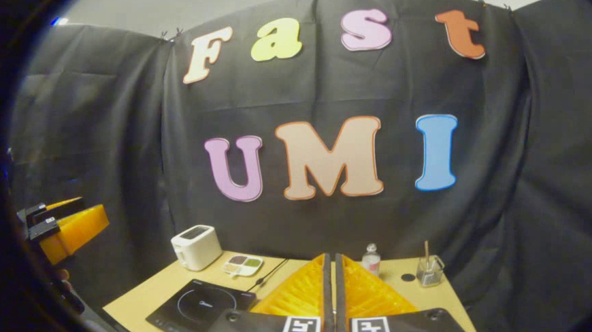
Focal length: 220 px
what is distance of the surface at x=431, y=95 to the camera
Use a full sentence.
From the viewpoint of this photo, the surface at x=431, y=95 is 64.4 centimetres away.

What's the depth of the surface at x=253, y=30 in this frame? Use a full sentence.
The distance from the camera to the surface at x=253, y=30 comes out to 79.1 centimetres.

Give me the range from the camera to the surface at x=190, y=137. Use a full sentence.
The camera is separated from the surface at x=190, y=137 by 92.1 centimetres.

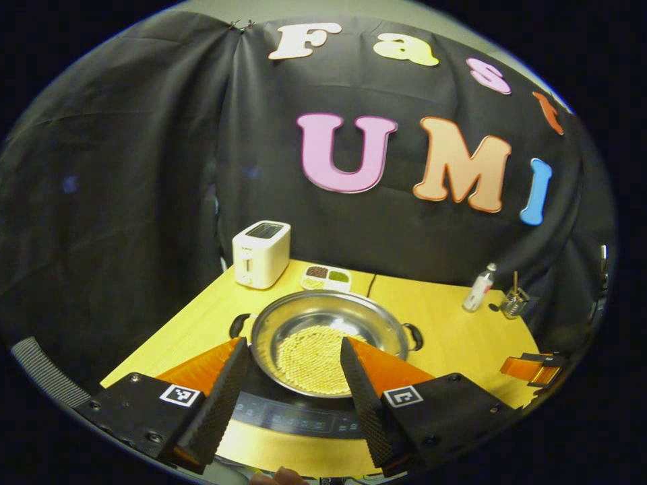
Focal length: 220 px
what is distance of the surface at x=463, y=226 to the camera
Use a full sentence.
From the viewpoint of this photo, the surface at x=463, y=226 is 62.6 centimetres away.

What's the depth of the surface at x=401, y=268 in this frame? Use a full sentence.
The distance from the camera to the surface at x=401, y=268 comes out to 75.6 centimetres.

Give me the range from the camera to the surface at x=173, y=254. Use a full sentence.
The camera is separated from the surface at x=173, y=254 by 61.7 centimetres.

